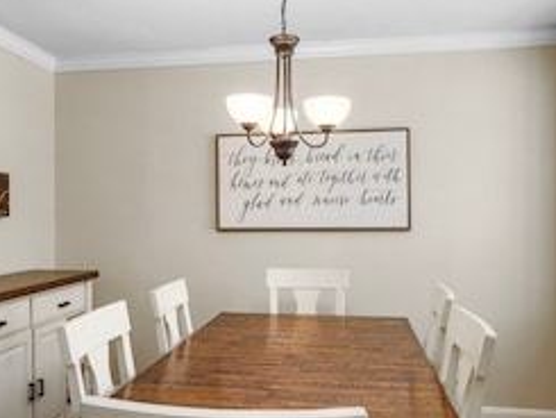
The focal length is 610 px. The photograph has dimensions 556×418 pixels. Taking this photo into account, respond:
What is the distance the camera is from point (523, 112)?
12.2ft

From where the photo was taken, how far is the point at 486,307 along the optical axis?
3.73m

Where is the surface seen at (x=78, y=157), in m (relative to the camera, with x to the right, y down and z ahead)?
(-1.37, -0.35, 4.12)

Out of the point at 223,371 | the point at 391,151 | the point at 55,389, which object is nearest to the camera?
the point at 223,371

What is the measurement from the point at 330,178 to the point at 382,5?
1093 mm

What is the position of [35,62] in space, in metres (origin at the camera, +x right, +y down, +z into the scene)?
(-1.58, -0.94, 3.89)

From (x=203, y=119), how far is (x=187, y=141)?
181mm

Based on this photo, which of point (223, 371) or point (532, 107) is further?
point (532, 107)

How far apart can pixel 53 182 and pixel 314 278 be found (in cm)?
197

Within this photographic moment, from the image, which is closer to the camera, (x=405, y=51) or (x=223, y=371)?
(x=223, y=371)

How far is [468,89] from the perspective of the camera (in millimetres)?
3758

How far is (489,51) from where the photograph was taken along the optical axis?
374 cm

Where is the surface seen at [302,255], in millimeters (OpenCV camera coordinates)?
(147, 296, 3885)

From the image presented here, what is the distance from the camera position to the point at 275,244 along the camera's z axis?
12.8 ft

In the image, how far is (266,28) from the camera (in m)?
3.53

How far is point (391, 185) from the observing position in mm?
3796

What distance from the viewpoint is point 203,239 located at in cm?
398

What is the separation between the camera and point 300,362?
2.19m

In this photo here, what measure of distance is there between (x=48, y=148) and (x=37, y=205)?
16.2 inches

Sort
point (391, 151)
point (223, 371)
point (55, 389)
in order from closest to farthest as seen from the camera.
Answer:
point (223, 371) → point (55, 389) → point (391, 151)

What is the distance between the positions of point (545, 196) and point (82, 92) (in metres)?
3.01

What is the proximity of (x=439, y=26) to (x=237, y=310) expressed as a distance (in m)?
2.11
